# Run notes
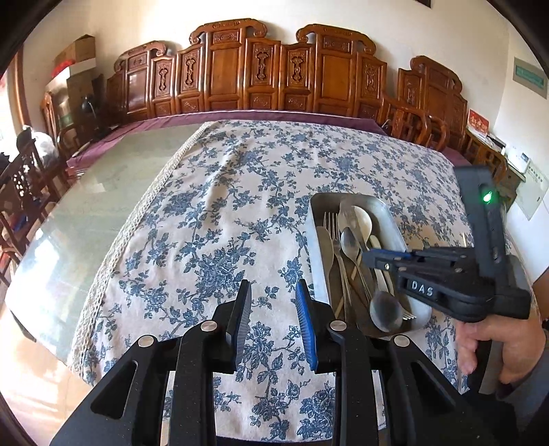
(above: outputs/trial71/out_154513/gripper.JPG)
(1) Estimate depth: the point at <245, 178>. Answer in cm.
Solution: 41.0cm
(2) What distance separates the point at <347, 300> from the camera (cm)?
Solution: 23.7cm
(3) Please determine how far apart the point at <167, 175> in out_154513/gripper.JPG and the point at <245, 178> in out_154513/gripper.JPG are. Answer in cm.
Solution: 18.2cm
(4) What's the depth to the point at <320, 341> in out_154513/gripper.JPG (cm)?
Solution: 7.5cm
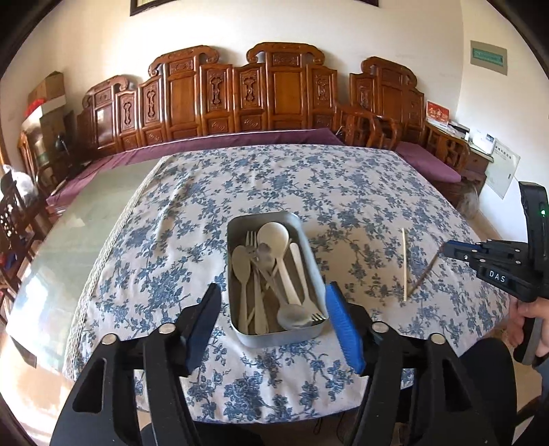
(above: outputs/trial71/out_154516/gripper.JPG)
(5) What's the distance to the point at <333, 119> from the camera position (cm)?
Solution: 126.5cm
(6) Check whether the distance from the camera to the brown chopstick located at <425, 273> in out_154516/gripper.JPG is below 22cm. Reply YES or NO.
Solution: NO
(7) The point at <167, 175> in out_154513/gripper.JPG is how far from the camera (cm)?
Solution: 41.7cm
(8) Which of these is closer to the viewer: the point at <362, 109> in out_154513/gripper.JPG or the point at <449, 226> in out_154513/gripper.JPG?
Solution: The point at <449, 226> in out_154513/gripper.JPG
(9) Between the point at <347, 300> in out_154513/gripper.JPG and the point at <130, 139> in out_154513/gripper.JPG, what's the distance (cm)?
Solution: 86.9cm
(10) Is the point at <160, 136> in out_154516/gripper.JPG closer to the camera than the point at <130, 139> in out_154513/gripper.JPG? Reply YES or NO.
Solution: NO
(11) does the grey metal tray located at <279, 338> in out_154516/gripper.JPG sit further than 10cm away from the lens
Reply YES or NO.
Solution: YES
